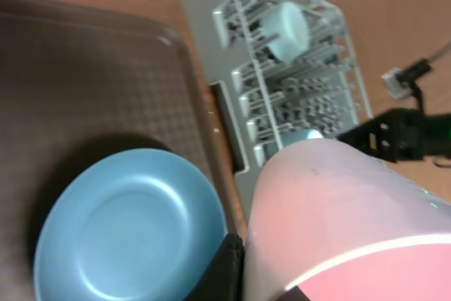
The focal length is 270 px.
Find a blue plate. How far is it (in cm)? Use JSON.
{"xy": [134, 230], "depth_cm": 31.1}
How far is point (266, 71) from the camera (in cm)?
53.3
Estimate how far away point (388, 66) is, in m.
0.844
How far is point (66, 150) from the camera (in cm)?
27.8
